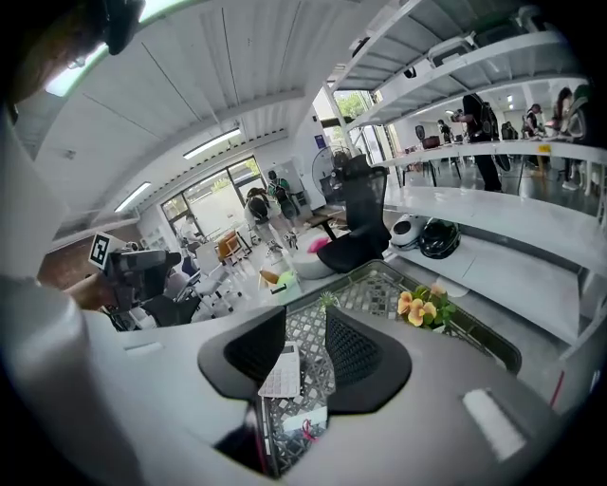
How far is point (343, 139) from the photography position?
4.359 meters

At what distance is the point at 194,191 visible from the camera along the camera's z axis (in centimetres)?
360.6

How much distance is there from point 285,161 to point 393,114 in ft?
10.536

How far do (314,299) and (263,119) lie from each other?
3.732 m

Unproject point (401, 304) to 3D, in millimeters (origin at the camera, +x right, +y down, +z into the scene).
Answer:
(216, 153, 265)

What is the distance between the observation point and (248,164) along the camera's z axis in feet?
12.754

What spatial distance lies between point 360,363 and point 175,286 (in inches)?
79.76

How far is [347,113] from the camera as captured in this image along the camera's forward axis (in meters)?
4.228

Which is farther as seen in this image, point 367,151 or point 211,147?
point 367,151

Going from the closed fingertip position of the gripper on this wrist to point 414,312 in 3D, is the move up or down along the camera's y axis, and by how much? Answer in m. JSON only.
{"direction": "down", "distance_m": 0.101}

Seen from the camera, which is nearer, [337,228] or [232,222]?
[337,228]

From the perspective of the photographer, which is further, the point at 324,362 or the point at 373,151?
the point at 373,151

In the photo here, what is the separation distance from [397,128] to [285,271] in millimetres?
6596

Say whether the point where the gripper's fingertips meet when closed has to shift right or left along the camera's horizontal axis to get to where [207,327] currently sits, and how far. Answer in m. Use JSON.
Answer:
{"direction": "left", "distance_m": 0.041}

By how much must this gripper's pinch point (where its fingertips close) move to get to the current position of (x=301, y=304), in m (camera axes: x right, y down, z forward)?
(-0.010, 0.226, 0.441)

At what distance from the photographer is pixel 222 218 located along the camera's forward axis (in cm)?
397.0

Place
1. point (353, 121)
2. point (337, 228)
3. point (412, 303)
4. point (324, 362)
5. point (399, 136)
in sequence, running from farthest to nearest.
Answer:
point (399, 136), point (337, 228), point (353, 121), point (324, 362), point (412, 303)

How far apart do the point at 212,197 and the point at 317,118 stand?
4.172 m

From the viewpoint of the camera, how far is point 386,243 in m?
1.020

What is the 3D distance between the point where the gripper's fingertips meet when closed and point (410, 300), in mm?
280

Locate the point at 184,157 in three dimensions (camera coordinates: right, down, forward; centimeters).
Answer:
(-217.6, -141.9, 190.3)

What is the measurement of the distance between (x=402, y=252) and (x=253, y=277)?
2.250 meters

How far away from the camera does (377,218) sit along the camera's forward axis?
3.423 ft

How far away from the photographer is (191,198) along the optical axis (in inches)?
142.32

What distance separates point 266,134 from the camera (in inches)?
137.63

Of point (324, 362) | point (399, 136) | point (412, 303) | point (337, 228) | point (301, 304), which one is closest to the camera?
point (412, 303)

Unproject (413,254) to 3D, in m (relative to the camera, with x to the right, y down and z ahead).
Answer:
(0.999, 0.175, 1.118)
